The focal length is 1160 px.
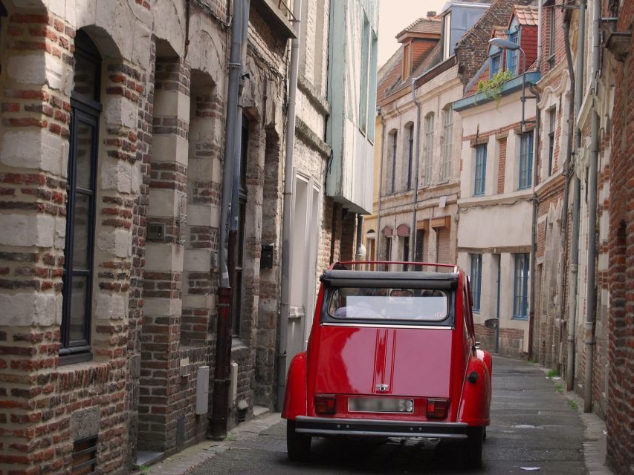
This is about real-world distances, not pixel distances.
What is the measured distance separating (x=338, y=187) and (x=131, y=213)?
1133cm

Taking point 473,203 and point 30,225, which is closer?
point 30,225

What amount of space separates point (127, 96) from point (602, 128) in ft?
31.2

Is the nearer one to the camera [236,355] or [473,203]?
[236,355]

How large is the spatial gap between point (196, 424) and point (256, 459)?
1112 mm

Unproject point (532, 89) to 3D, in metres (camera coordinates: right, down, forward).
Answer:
(5.88, -4.04, 31.58)

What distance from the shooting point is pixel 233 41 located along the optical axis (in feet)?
40.0

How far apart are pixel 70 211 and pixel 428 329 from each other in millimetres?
3949

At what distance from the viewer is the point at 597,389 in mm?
15908

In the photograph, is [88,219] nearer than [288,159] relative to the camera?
Yes

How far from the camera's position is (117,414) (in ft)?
29.7

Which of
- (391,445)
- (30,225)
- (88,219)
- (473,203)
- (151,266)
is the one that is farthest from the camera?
(473,203)

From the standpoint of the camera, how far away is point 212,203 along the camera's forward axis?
39.1ft

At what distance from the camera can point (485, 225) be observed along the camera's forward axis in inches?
1345

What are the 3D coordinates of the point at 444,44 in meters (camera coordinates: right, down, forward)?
(4.53, -6.86, 41.07)

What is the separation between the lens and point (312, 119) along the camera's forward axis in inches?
729

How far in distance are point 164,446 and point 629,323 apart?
4.21 metres

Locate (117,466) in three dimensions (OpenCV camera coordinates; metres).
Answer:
(-1.57, 1.80, 9.10)

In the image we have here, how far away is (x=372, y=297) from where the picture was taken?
11.4 m

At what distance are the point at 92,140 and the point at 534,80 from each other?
24.6 m

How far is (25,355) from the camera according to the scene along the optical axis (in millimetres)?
7319

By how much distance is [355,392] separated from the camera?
10529 millimetres

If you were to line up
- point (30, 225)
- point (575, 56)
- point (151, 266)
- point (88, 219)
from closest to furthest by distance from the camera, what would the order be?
point (30, 225)
point (88, 219)
point (151, 266)
point (575, 56)
